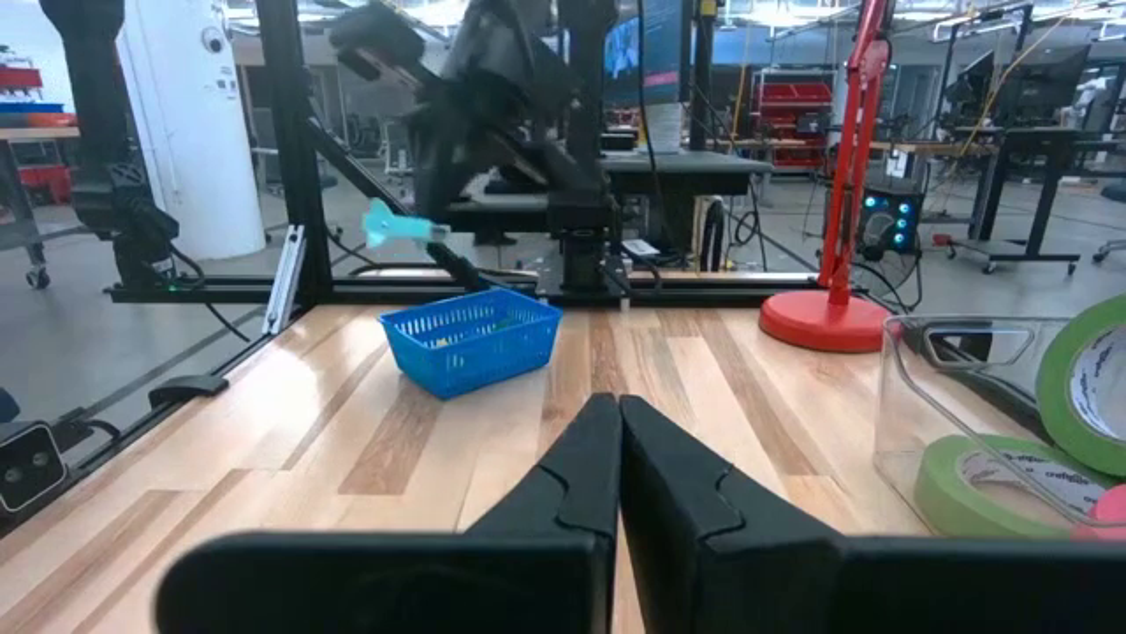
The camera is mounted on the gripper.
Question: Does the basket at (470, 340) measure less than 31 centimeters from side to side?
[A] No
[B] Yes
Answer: B

